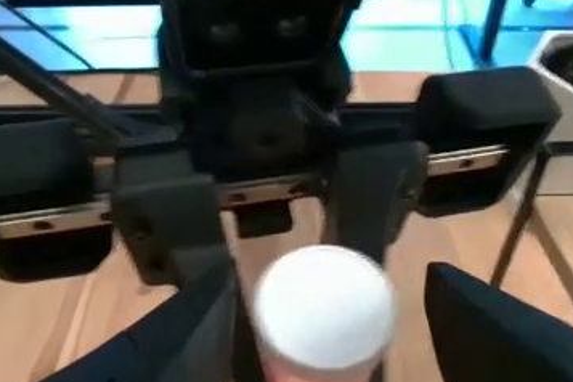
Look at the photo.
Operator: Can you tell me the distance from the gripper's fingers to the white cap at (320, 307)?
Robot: roughly 1.3 cm
